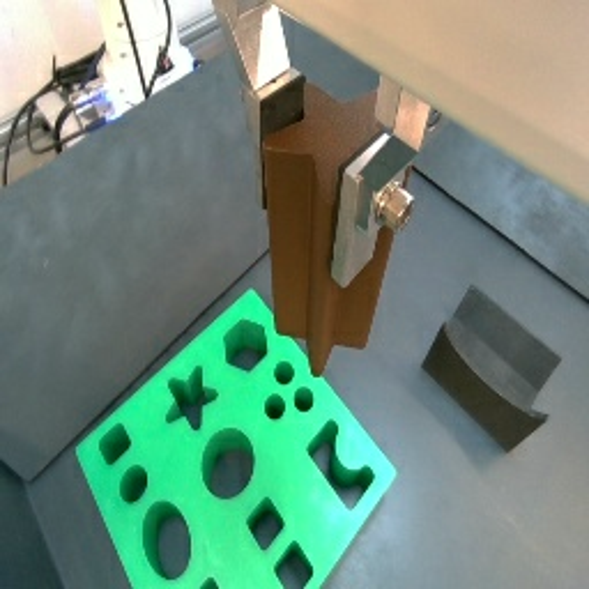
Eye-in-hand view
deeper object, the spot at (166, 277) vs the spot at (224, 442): The spot at (166, 277).
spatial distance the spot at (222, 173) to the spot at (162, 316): 16.4 centimeters.
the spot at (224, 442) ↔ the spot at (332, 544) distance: 13.5 centimeters.
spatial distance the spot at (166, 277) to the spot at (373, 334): 27.5 centimeters.
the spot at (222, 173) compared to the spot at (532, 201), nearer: The spot at (222, 173).
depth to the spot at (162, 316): 45.6 centimeters.
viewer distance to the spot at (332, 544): 32.5 centimeters.
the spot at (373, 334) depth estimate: 48.0 centimeters.
